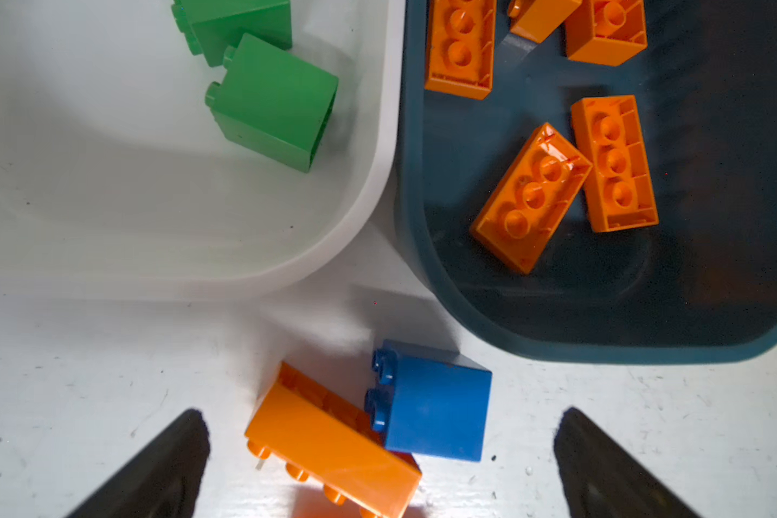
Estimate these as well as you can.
> Suppose the blue brick near (x=426, y=402) gets towed away from the orange brick near (x=307, y=426). Which side of the blue brick near (x=426, y=402) is at the back, right or left?
left
> If the blue brick near (x=426, y=402) is dragged toward the orange brick near (x=307, y=426), which side of the blue brick near (x=426, y=402) leads, right or left?
left
